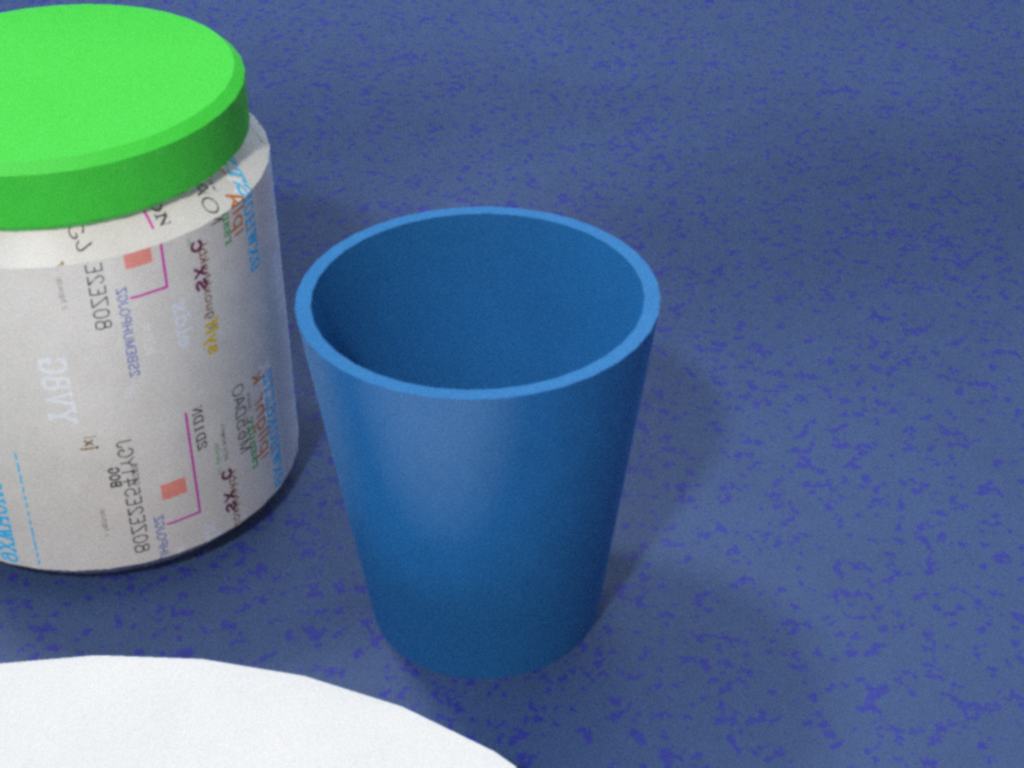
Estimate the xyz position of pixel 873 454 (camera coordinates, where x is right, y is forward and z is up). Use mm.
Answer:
(87, 417, -17)

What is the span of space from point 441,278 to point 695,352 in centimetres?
11.1

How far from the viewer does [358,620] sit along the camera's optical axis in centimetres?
37.1

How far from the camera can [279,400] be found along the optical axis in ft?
1.283

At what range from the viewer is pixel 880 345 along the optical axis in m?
0.456

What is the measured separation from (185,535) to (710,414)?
13.4cm

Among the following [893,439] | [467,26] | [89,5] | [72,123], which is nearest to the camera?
[72,123]

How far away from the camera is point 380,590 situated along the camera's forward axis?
0.352m

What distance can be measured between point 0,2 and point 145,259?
359mm

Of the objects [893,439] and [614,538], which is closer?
[614,538]

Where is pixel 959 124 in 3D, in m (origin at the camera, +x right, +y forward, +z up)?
(0.145, 0.561, 0.084)

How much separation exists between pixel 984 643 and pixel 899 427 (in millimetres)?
77

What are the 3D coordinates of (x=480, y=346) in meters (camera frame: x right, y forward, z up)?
(-0.007, 0.371, 0.008)

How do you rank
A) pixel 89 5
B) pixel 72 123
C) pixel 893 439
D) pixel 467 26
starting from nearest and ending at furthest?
pixel 72 123, pixel 89 5, pixel 893 439, pixel 467 26

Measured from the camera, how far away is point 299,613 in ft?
1.223

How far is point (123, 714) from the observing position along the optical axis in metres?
0.327

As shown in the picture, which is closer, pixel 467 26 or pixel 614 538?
pixel 614 538

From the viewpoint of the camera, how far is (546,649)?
35.5 centimetres

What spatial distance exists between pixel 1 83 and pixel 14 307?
50mm

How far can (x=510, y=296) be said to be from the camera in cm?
36.6

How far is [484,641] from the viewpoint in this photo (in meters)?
0.348
